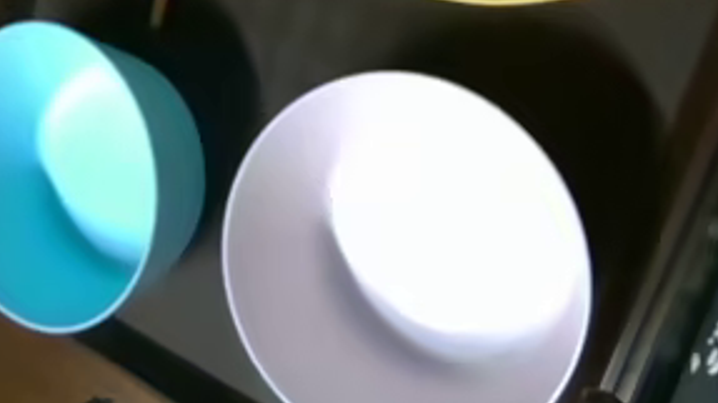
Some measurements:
Q1. Estimate the distance that separates pixel [198, 46] and pixel [679, 389].
Options: 0.22 m | 0.38 m
A1. 0.22 m

Q2. How far is pixel [679, 389] from where the picture was taken?
Options: 0.76 m | 0.44 m | 0.26 m | 0.15 m
A2. 0.26 m

Q3. Need depth of pixel [391, 221] from the camera.
Options: 0.14 m | 0.62 m | 0.29 m
A3. 0.29 m

Q4. depth from camera for pixel [706, 209]
Options: 0.25 m | 0.36 m
A4. 0.25 m

Q5. At what distance from the camera does pixel [198, 46] appear?
Options: 0.20 m | 0.08 m | 0.13 m | 0.32 m
A5. 0.32 m

Q6. How far apart, point to point, are pixel [384, 284] and pixel [706, 209]?
Options: 0.23 m | 0.16 m | 0.11 m
A6. 0.11 m

